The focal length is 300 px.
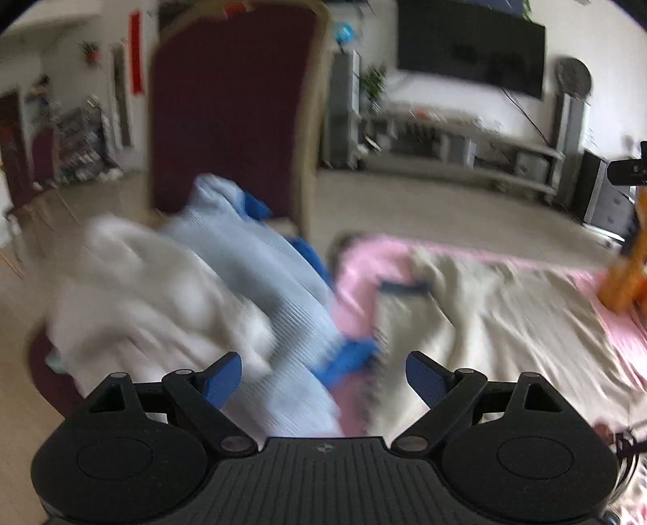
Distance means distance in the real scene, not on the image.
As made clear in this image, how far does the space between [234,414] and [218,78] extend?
0.521 meters

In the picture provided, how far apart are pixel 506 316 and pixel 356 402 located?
28.8cm

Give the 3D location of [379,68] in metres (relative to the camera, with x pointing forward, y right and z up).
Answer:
(1.883, 0.417, 1.687)

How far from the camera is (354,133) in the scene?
6.923 feet

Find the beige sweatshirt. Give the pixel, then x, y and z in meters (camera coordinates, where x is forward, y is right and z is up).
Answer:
(505,323), at (0.401, 0.276, -0.062)

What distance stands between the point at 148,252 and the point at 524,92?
2639 mm

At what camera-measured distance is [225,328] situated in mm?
201

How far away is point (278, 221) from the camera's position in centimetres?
49.7

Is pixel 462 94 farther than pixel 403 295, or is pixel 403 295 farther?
pixel 462 94

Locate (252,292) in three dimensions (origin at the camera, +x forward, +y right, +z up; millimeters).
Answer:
(251, -63, -8)

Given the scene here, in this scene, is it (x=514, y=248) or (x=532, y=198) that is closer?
(x=514, y=248)

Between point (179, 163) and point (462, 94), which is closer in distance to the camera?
point (179, 163)

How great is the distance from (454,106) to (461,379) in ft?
8.197

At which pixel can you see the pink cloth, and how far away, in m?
[355, 274], 0.518 m

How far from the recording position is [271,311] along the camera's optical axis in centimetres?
24.5

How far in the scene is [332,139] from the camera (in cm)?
217.5

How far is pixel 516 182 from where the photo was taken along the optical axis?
1.926m

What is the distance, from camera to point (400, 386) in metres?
0.301

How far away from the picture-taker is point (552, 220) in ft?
5.795
